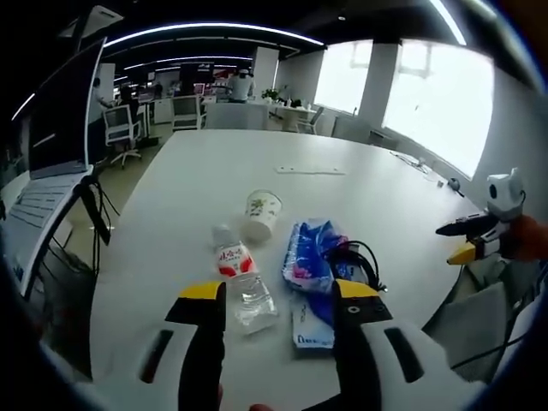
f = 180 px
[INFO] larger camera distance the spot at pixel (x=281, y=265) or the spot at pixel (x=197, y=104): The spot at pixel (x=197, y=104)
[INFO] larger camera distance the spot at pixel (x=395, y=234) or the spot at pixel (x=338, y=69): The spot at pixel (x=338, y=69)
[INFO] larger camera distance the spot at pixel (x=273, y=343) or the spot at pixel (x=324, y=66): The spot at pixel (x=324, y=66)
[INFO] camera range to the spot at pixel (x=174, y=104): 203 cm
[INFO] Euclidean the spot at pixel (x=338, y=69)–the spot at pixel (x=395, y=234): 432 cm
